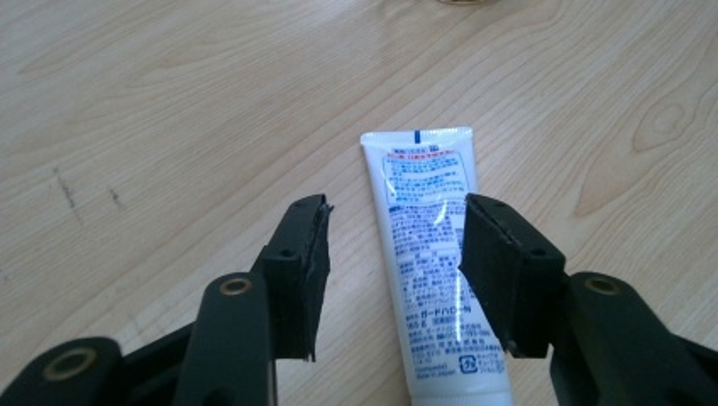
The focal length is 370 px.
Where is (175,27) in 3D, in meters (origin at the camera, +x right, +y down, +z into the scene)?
(-0.123, -0.117, 0.243)

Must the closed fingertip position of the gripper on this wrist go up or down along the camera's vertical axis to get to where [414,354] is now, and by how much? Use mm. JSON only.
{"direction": "down", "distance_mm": 55}

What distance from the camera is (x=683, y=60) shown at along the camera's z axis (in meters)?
0.23

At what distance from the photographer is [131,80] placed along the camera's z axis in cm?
22.8

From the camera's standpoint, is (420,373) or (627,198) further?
(627,198)

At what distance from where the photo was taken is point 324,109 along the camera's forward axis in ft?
0.72

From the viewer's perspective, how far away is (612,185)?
0.652 feet

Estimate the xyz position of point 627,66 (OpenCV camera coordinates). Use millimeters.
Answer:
(166, -85, 226)

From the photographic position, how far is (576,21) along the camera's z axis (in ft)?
0.78

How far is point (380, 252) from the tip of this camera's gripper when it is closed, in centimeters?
7.6

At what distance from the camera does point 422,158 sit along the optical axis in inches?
7.62

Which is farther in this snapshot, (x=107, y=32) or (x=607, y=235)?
(x=107, y=32)

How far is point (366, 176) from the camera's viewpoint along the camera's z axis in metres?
0.20

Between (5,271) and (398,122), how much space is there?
22.1cm

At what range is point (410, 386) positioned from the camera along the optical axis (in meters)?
0.15

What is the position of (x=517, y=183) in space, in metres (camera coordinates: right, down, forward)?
(0.086, -0.011, 0.200)

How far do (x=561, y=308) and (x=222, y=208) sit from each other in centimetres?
17.0

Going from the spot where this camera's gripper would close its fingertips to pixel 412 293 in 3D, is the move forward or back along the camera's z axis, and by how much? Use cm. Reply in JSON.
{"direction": "forward", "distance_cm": 4.0}

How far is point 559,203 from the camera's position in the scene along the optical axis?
195 millimetres

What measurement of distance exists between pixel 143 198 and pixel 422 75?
0.579ft

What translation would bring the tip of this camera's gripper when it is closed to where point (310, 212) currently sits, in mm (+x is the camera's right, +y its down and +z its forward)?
(-22, -5, -20)

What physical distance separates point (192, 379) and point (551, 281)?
65 millimetres

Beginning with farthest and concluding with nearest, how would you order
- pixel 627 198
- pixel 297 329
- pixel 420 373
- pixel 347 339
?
1. pixel 627 198
2. pixel 347 339
3. pixel 420 373
4. pixel 297 329

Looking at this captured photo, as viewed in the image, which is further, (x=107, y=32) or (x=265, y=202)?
(x=107, y=32)

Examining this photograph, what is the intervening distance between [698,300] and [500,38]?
18.0 centimetres

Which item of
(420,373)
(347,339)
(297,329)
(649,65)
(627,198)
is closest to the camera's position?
(297,329)

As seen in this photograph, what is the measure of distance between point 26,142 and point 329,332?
0.21m
